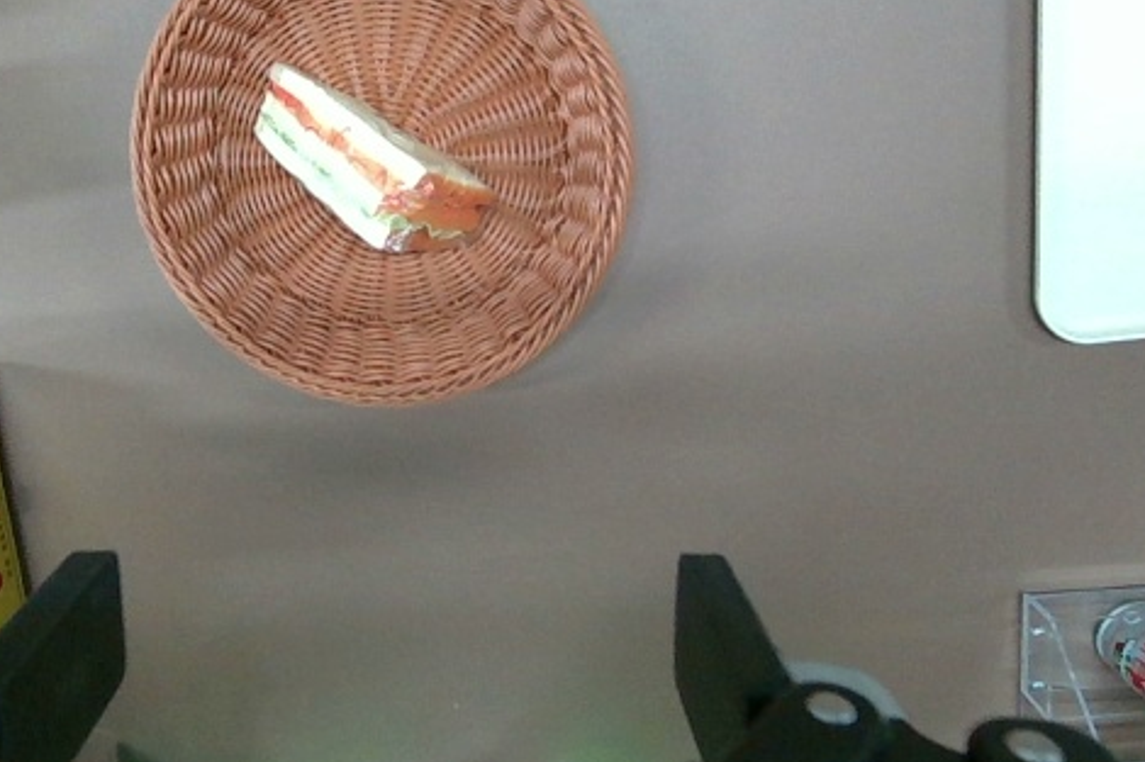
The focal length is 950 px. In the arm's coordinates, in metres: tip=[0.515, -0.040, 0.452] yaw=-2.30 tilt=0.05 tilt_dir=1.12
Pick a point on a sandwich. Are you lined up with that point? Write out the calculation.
Sandwich: at (369, 159)
Spot straight below the gripper: (488, 223)
Gap right in the picture ≈ -0.059 m
Gap up in the picture ≈ 0.048 m
Picture right, in the arm's axes = (cos(yaw), sin(yaw)) = (cos(-2.30), sin(-2.30)) = (-0.666, -0.746)
Picture up, in the arm's axes = (-sin(yaw), cos(yaw)) = (0.746, -0.666)
Move = gap right · picture right + gap up · picture up = -0.059 · (-0.666, -0.746) + 0.048 · (0.746, -0.666) = (0.075, 0.012) m
Target = tip + move = (0.515, -0.040) + (0.075, 0.012) = (0.590, -0.028) m
Length of the move = √(0.075² + 0.012²) = 0.076 m
Lined up (within 0.02 m)? 0.076 ≥ 0.02, so no
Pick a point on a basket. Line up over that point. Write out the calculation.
Basket: at (230, 303)
Spot straight below the gripper: (488, 223)
Gap right in the picture ≈ -0.158 m
Gap up in the picture ≈ -0.045 m
Picture right, in the arm's axes = (cos(yaw), sin(yaw)) = (cos(-2.30), sin(-2.30)) = (-0.666, -0.746)
Picture up, in the arm's axes = (-sin(yaw), cos(yaw)) = (0.746, -0.666)
Move = gap right · picture right + gap up · picture up = -0.158 · (-0.666, -0.746) + (-0.045) · (0.746, -0.666) = (0.072, 0.148) m
Target = tip + move = (0.515, -0.040) + (0.072, 0.148) = (0.587, 0.108) m
Length of the move = √(0.072² + 0.148²) = 0.165 m
Lined up already (within 0.02 m)? 0.165 ≥ 0.02, so no
